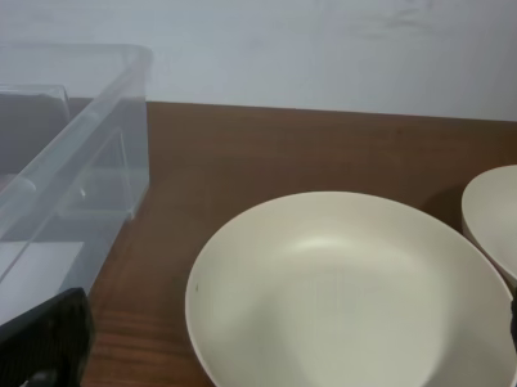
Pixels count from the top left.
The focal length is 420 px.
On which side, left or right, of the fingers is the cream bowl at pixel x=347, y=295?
right
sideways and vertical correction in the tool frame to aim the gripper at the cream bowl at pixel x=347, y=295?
4.1 cm to the right, 15.5 cm down
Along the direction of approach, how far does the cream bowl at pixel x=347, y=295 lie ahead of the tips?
about 17.4 cm
